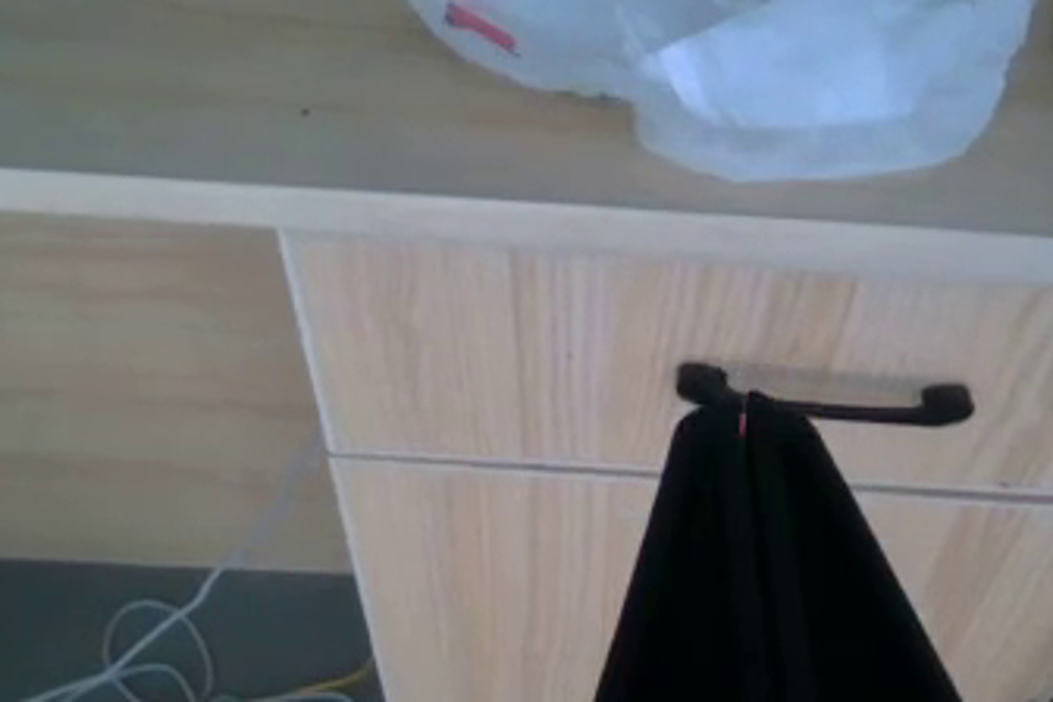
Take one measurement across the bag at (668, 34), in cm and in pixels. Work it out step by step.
True size ~ 22.5 cm
Edge pixels: (434, 34), (1026, 34)
Size in pixels = 1026 - 434 = 592 px
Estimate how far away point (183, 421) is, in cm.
112.9
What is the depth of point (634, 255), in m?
0.399
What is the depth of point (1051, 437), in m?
0.475
